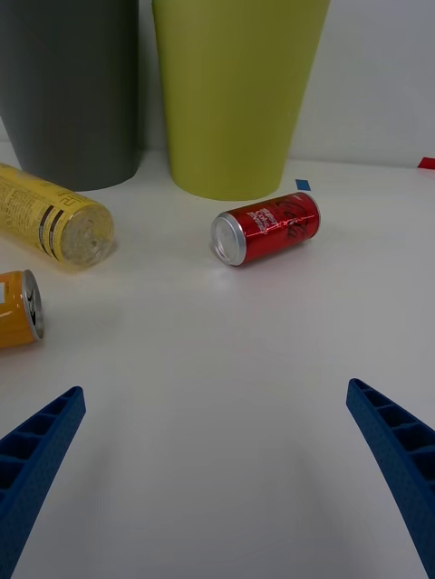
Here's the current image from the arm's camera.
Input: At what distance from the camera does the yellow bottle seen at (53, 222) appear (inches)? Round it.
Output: 12 in
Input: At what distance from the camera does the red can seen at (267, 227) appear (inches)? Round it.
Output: 13 in
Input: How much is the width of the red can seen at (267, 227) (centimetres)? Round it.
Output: 5 cm
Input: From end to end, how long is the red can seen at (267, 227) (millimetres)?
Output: 116 mm
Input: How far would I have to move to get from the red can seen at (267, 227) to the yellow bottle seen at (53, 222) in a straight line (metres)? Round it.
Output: 0.19 m
